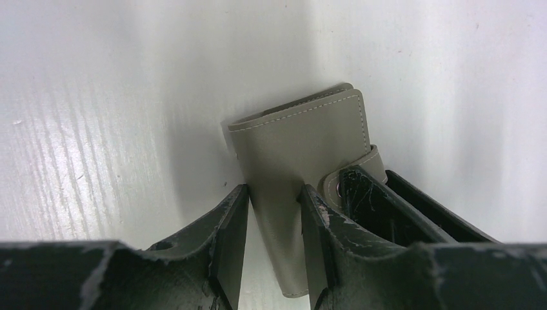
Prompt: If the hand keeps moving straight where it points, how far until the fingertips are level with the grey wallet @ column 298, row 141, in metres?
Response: 0.019 m

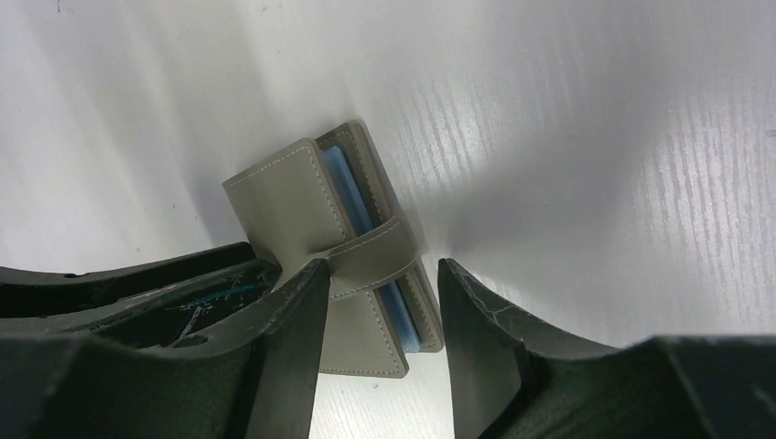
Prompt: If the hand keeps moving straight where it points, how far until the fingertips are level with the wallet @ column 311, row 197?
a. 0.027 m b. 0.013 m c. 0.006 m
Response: a. 0.027 m

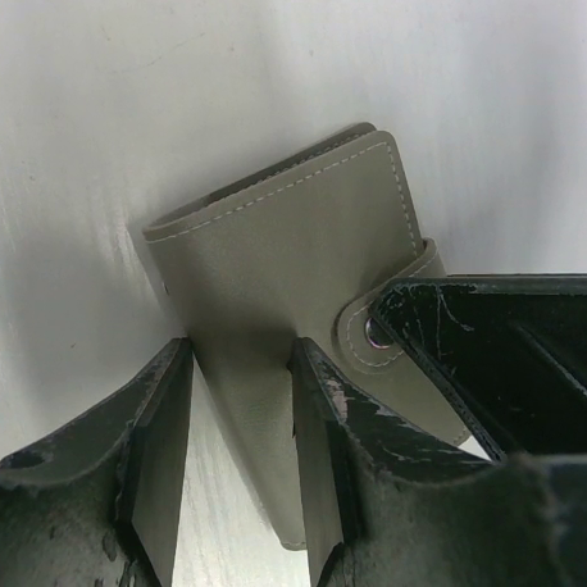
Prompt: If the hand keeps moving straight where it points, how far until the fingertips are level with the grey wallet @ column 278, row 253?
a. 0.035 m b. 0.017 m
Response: b. 0.017 m

